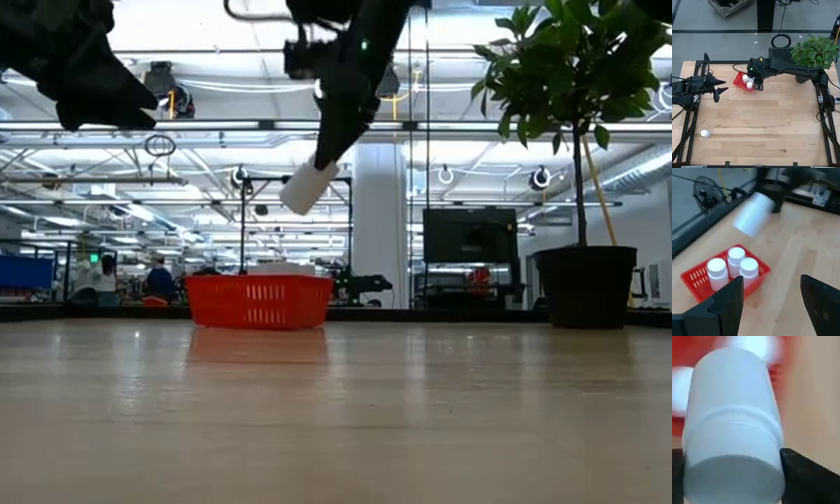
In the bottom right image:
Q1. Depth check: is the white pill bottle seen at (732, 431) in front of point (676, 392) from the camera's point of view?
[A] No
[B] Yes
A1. [B]

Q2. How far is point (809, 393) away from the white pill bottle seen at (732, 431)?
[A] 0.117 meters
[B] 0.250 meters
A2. [B]

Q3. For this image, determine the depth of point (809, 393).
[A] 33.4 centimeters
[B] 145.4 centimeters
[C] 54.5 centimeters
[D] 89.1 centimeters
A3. [A]

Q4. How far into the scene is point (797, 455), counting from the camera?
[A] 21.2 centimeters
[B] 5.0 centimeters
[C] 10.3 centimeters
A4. [C]

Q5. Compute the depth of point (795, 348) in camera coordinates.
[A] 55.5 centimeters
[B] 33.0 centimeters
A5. [B]

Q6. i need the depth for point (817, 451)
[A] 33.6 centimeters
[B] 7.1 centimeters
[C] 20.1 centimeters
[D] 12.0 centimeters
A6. [A]

